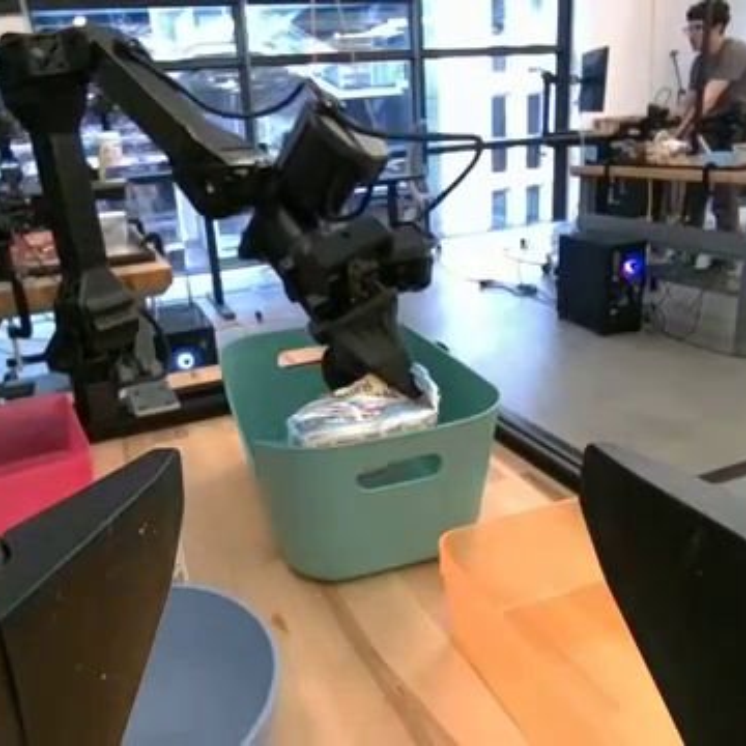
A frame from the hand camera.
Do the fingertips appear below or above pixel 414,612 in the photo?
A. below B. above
B. above

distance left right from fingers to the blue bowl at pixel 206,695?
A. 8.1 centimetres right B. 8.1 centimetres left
B. 8.1 centimetres left

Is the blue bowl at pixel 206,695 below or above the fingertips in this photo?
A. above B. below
B. below

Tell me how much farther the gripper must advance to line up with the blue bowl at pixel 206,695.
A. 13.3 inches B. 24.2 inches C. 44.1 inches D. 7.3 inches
D. 7.3 inches

